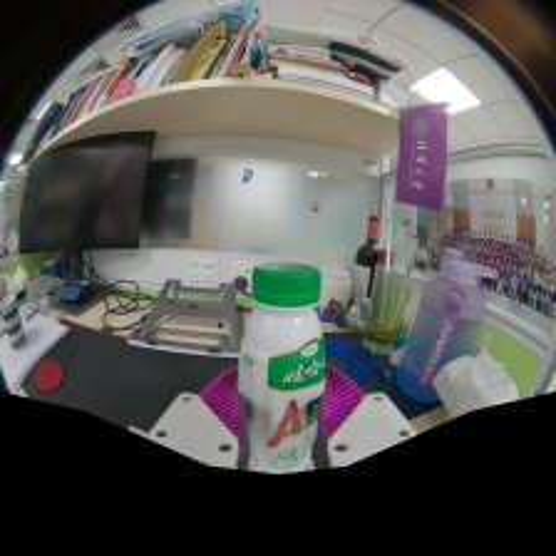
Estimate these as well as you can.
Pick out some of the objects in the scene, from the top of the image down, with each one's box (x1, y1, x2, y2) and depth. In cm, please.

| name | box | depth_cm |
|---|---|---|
| purple pennant flag | [397, 104, 447, 211] | 21.3 |
| dark wine bottle | [352, 216, 380, 300] | 52.6 |
| black cable | [82, 253, 156, 330] | 51.9 |
| purple blue water bottle | [397, 258, 496, 402] | 19.3 |
| gray laptop stand | [129, 280, 243, 357] | 37.4 |
| blue cable | [325, 340, 390, 385] | 35.4 |

